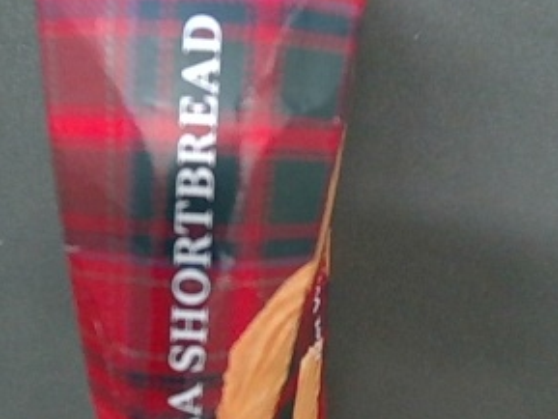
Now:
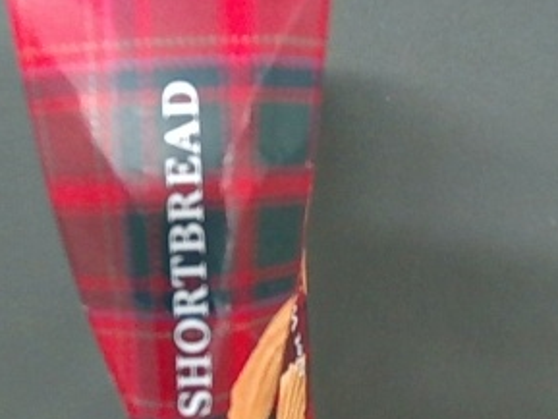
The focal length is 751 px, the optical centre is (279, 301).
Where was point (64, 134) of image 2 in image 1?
moved
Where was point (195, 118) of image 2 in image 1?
moved
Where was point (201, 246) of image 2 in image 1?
moved
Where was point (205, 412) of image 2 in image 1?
moved
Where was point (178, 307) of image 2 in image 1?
moved
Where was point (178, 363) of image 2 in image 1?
moved
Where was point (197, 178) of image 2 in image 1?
moved
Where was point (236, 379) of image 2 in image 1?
moved
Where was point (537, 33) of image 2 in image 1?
out of view
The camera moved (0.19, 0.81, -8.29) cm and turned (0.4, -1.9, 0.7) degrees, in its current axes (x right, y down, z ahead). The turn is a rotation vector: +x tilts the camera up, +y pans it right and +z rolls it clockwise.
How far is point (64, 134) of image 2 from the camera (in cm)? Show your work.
Same point in image 1: it moved, so can't triangulate
Depth by eye ≈ 8.6 cm
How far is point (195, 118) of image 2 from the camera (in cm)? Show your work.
Same point in image 1: it moved, so can't triangulate
Depth by eye ≈ 8.3 cm
